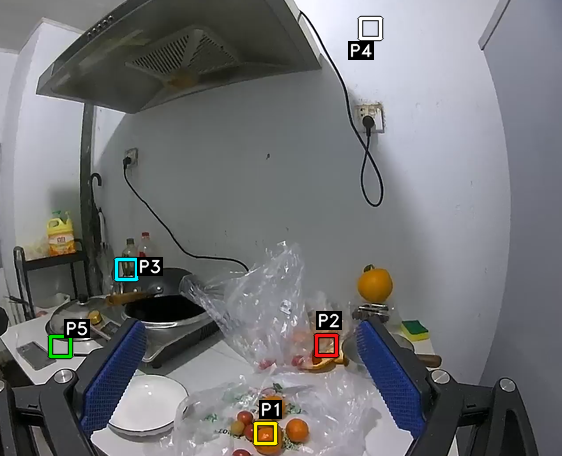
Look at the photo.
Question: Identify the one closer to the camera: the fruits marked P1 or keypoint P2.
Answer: Of the fruits marked P1 and keypoint P2, the shallower in depth is the fruits marked P1.

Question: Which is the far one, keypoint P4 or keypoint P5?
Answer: When keypoint P4 and keypoint P5 are compared by camera distance, the farther is keypoint P4.

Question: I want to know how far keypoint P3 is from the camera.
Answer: The distance between the lens and keypoint P3 is 99.8 cm.

